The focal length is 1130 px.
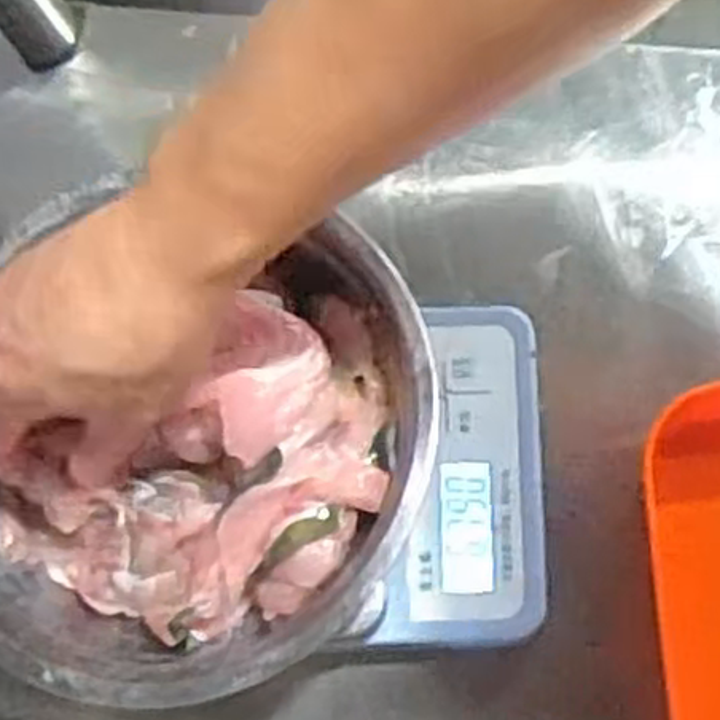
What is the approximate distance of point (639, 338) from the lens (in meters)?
0.572

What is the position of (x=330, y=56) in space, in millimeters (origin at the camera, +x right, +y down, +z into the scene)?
(-8, -88, 354)

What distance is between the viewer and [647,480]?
508mm

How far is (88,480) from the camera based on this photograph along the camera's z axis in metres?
0.467

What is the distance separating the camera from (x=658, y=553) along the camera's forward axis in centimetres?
49.9

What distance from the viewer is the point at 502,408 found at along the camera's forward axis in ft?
1.726

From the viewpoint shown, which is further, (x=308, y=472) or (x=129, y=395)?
(x=308, y=472)

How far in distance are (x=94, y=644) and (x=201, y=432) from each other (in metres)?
0.099

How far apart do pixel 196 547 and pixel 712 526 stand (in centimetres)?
23.0

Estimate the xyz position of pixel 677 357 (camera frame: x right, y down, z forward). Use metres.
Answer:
(0.162, -0.001, 0.569)

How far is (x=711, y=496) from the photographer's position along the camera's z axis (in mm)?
501

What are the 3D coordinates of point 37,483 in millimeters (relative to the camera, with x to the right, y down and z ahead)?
(-136, 54, 487)

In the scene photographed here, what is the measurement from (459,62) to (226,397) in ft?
0.573

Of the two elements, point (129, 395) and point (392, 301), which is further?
point (392, 301)

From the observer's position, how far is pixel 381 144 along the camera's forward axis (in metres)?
0.366

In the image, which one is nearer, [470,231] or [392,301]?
[392,301]

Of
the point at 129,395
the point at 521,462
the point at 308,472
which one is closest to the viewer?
the point at 129,395

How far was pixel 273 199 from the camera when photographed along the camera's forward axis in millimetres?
375

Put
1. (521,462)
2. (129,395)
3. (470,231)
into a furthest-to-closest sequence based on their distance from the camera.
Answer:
(470,231) > (521,462) > (129,395)

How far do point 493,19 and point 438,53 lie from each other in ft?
0.060

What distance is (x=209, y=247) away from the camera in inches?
15.12

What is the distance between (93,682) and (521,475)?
8.24 inches

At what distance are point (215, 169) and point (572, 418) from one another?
27.8 cm
